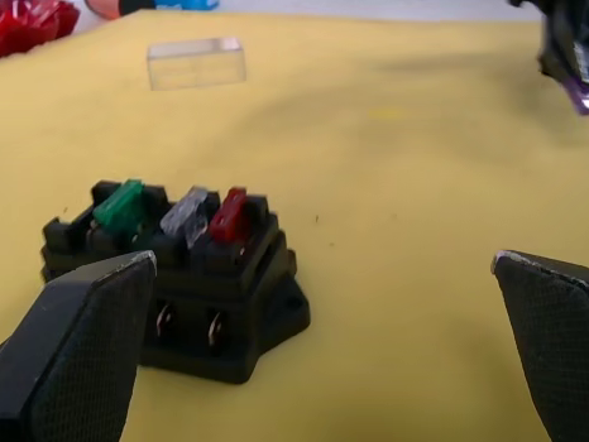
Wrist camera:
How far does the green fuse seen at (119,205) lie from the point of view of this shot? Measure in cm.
Approx. 13.7 centimetres
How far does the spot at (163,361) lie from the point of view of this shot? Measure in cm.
Approx. 13.0 centimetres
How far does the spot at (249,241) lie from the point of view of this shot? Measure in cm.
Approx. 13.5 centimetres
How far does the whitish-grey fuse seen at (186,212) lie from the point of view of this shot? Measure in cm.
Approx. 13.3 centimetres
